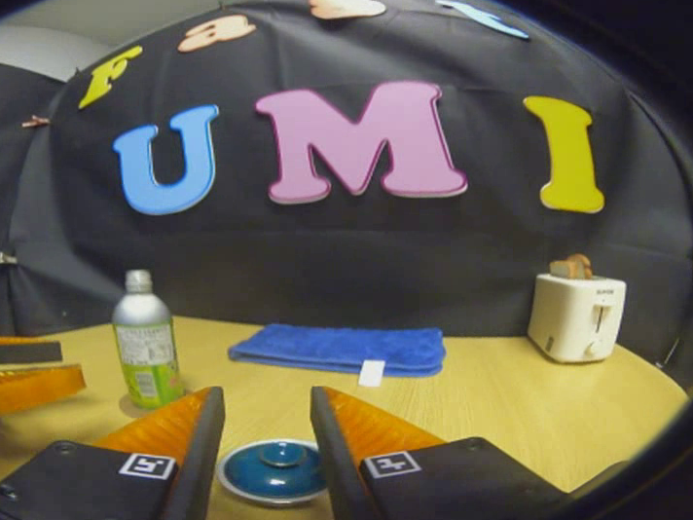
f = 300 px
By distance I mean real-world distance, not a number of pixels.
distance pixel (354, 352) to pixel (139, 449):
37.1 centimeters
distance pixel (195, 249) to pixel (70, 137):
56.2 centimeters
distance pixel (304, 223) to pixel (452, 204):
25.8 centimeters
